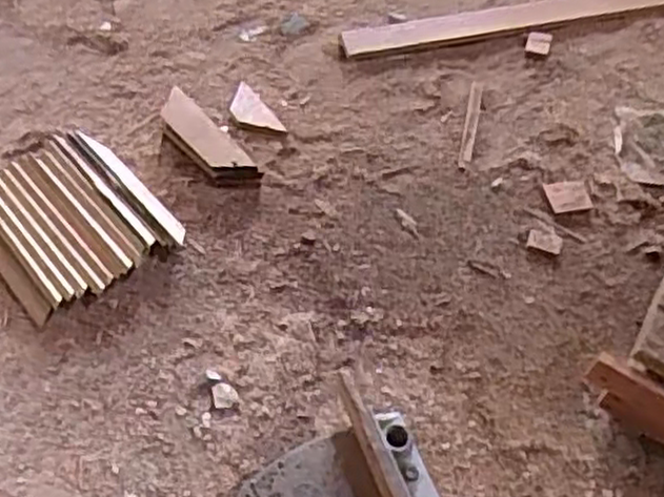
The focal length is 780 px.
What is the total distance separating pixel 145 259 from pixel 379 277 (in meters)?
0.211

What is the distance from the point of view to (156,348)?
0.668 meters

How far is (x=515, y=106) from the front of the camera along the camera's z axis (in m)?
0.829

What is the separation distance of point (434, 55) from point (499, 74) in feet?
0.239

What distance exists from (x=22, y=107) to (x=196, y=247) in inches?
10.95

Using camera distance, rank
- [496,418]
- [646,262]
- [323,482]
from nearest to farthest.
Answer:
[323,482], [496,418], [646,262]

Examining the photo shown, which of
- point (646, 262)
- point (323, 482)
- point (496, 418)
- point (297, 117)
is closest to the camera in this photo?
point (323, 482)

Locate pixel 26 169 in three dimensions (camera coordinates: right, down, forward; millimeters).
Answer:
(-299, -77, 747)

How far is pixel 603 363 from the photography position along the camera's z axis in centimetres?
59.5

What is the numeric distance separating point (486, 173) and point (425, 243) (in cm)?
10.6

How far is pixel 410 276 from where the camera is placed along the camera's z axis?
0.714 meters

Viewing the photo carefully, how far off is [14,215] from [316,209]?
286 mm

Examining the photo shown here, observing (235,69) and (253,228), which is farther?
(235,69)

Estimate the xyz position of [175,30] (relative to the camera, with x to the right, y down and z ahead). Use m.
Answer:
(-0.183, -0.255, 0.897)

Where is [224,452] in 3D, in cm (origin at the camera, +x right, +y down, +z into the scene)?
(-8.5, 16.1, 61.9)

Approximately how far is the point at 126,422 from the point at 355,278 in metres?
0.233

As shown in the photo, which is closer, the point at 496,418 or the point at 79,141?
the point at 496,418

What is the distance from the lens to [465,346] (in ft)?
2.215

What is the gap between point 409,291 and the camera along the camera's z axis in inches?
27.67

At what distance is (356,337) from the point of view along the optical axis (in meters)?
0.677

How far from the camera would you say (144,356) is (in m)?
0.664

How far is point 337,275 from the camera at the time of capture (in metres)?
0.712

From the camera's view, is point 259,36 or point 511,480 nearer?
point 511,480
